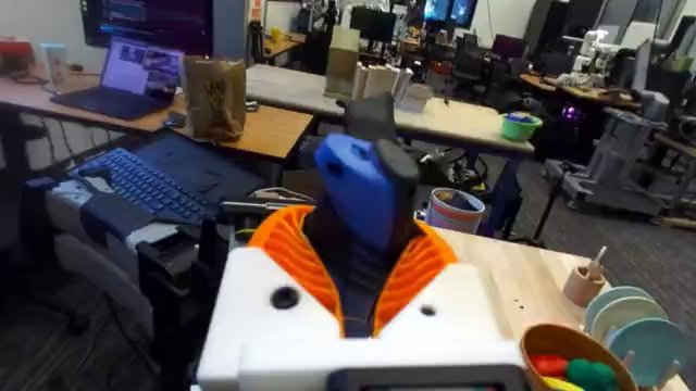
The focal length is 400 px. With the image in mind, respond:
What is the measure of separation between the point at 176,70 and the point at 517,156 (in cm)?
185.0

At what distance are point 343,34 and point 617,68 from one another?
148.29 inches

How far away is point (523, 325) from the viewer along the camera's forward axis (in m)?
0.698

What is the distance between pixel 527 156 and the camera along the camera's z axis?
7.596 ft

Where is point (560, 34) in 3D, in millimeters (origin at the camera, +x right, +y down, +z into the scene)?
(3080, -2312, 5888)

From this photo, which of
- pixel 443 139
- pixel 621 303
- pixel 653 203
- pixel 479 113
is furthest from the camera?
pixel 653 203

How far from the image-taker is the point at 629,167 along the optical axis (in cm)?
351.9

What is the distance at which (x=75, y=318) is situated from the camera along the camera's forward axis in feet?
5.148

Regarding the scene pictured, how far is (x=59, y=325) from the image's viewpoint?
158.9 cm

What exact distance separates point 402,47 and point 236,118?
429.1 cm

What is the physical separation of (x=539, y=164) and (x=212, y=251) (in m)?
4.678

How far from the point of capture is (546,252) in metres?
0.952

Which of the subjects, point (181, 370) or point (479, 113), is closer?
point (181, 370)

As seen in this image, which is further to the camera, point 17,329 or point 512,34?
point 512,34

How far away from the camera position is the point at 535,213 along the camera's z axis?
130.01 inches

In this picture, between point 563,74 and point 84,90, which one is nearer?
point 84,90

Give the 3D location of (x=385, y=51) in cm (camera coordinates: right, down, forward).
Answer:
(41.1, -173.2, 497.3)

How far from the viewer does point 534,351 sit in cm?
56.4

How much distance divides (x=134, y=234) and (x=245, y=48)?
300.4cm

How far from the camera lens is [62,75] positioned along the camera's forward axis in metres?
1.790

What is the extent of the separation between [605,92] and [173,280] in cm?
492.5

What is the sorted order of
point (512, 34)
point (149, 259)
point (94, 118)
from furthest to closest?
point (512, 34) > point (94, 118) > point (149, 259)

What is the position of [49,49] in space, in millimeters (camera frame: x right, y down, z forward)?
(-1317, -612, 1727)
